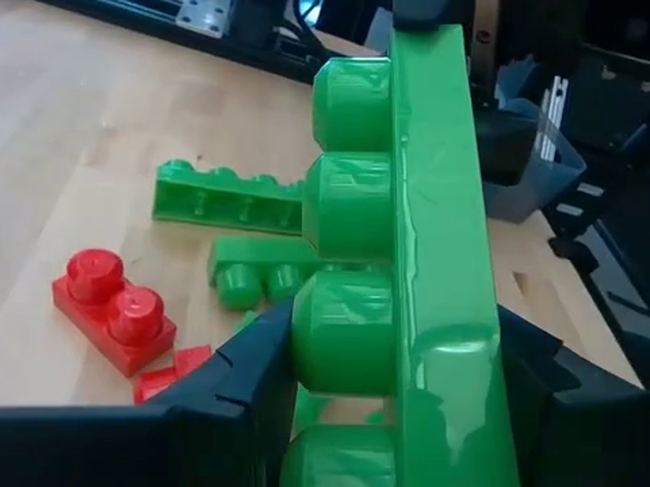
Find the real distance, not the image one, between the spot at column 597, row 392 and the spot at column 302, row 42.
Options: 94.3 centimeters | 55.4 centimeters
55.4 centimeters
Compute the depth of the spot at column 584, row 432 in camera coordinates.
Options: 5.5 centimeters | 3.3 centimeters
5.5 centimeters
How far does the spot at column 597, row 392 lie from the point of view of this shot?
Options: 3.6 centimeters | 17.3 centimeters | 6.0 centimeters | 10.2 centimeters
6.0 centimeters
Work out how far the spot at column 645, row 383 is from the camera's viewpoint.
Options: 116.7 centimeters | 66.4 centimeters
66.4 centimeters
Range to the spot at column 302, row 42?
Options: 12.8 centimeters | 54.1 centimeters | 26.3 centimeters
54.1 centimeters
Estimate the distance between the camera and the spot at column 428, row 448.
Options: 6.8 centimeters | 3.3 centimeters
6.8 centimeters
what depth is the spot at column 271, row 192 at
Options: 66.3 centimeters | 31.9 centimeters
31.9 centimeters
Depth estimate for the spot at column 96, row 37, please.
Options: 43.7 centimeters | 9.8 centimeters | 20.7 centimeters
43.7 centimeters
